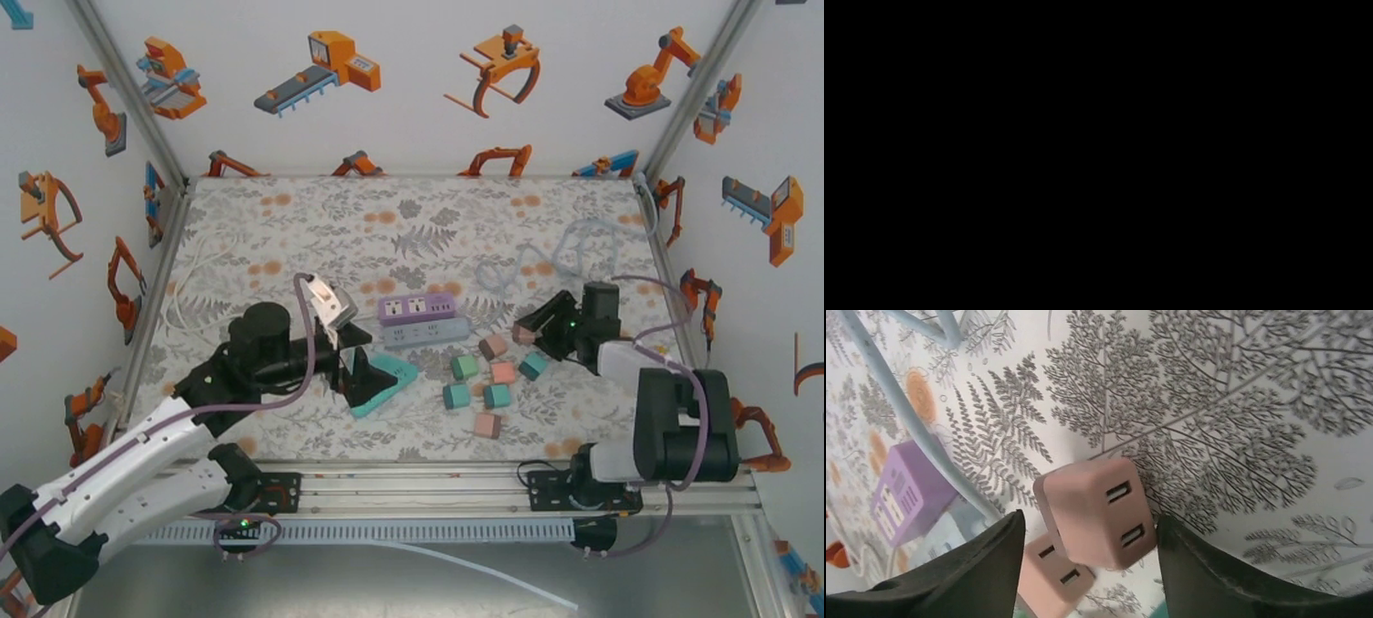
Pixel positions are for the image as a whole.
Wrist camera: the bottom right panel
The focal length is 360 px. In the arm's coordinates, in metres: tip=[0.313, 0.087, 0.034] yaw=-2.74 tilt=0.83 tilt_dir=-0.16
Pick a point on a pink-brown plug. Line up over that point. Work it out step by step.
Pink-brown plug: at (1092, 513)
Spot straight below the gripper: (1090, 522)
Error right in the image ≈ 0.010 m
Error up in the image ≈ 0.013 m
Image right, in the arm's axes = (cos(yaw), sin(yaw)) = (cos(-2.74), sin(-2.74)) = (-0.920, -0.391)
Image up, in the arm's axes = (-sin(yaw), cos(yaw)) = (0.391, -0.920)
Move = error right × image right + error up × image up = 0.010 × (-0.920, -0.391) + 0.013 × (0.391, -0.920) = (-0.004, -0.016) m
New position = tip + move = (0.313, 0.087) + (-0.004, -0.016) = (0.309, 0.071) m
Length of the move = √((-0.004)² + (-0.016)²) = 0.016 m
Lined up already (within 0.02 m)? 0.016 < 0.02, so yes
